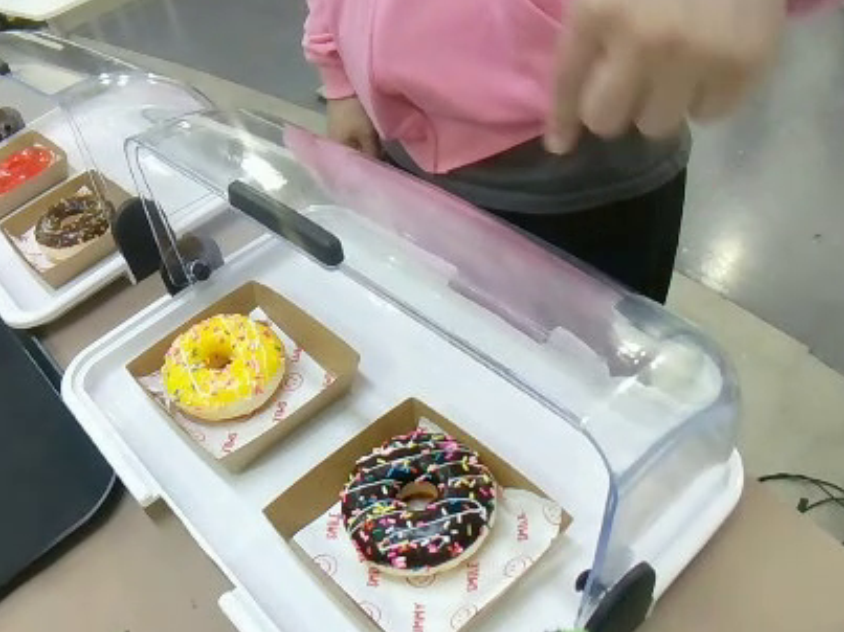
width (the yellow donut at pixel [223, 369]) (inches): 3.7
